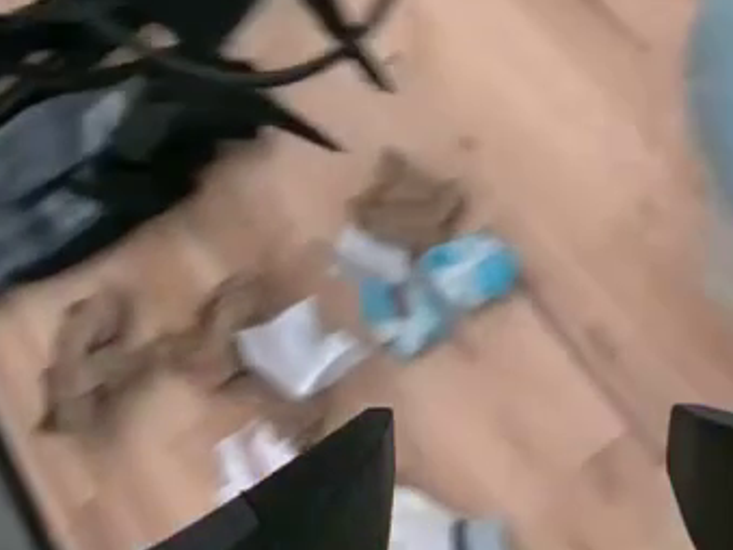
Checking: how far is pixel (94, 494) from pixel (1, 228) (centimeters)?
22.0 cm
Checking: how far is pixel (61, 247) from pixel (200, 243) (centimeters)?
10.9 cm
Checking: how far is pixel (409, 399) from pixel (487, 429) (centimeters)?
5.6 cm
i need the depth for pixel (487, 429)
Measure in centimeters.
44.2 cm
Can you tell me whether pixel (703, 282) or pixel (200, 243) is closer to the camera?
Pixel (703, 282)
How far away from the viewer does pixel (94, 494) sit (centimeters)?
51.8 cm
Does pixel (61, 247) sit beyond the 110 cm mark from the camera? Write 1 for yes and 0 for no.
0
